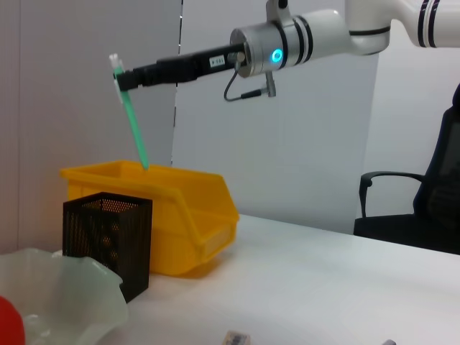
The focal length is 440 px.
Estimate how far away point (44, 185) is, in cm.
63.5
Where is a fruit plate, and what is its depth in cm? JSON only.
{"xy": [64, 287], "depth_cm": 44.5}
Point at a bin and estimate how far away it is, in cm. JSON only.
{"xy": [186, 208], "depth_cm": 53.3}
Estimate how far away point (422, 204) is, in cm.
218.7
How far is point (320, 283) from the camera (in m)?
0.591
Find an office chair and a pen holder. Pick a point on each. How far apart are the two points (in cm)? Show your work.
Office chair: at (425, 202), depth ≈ 218.2 cm
Pen holder: at (108, 230), depth ≈ 45.8 cm
Gap across the image ≈ 111.3 cm
Depth gap = 218.2 − 45.8 = 172.4 cm
Straight-line distance = √(gap across the image² + depth gap²) = √(111.3² + 172.4²) = 205.2 cm
